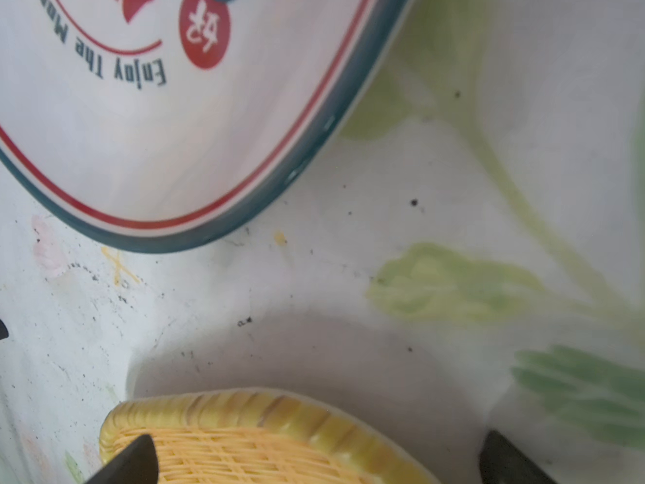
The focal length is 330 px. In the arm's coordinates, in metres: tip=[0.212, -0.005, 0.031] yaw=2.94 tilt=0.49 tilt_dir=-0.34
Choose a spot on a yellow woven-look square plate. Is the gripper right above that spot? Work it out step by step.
Yellow woven-look square plate: at (263, 462)
Going straight down, the gripper lands at: (320, 448)
Gap right in the picture ~ -0.021 m
Gap up in the picture ~ -0.019 m
Picture right, in the arm's axes = (cos(yaw), sin(yaw)) = (cos(2.94), sin(2.94)) = (-0.980, 0.200)
Picture up, in the arm's axes = (-sin(yaw), cos(yaw)) = (-0.200, -0.980)
Move = gap right * picture right + gap up * picture up = -0.021 * (-0.980, 0.200) + (-0.019) * (-0.200, -0.980) = (0.024, 0.014) m
Goal = tip + move = (0.212, -0.005) + (0.024, 0.014) = (0.236, 0.009) m
Distance to move = sqrt(0.024**2 + 0.014**2) = 0.028 m
Lined up (within 0.02 m)? 0.028 >= 0.02, so no
